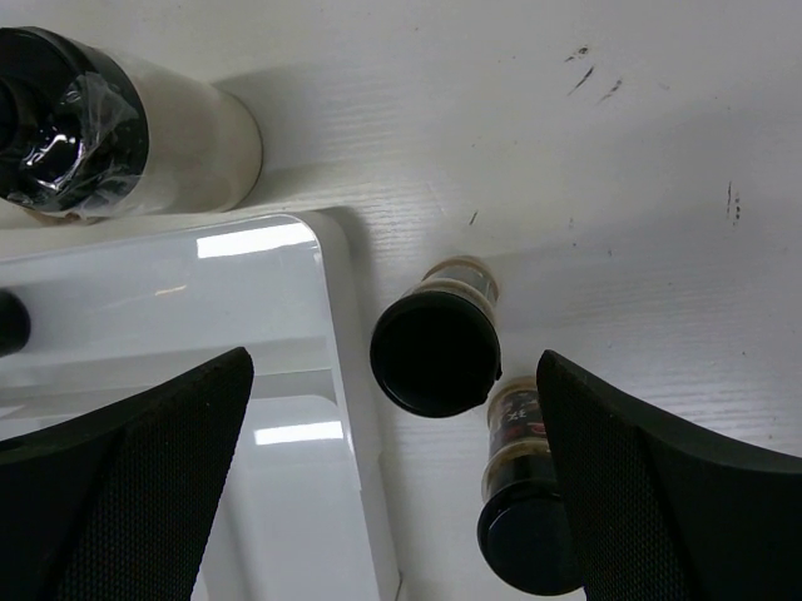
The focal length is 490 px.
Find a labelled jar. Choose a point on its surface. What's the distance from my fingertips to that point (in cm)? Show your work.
Where the fingertips would meet: at (392, 360), depth ≈ 14.9 cm
Labelled jar: at (435, 351), depth ≈ 15.2 cm
Forward = object depth − fingertip depth = 15.2 − 14.9 = 0.3 cm
Right of the fingertips ≈ 1.3 cm
Down from the fingertips ≈ -0.2 cm
Distance = √(forward² + right² + down²) = √(0.3² + 1.3² + (-0.2)²) = 1.3 cm
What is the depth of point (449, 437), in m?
0.267
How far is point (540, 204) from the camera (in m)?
0.237
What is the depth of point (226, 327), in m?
0.276
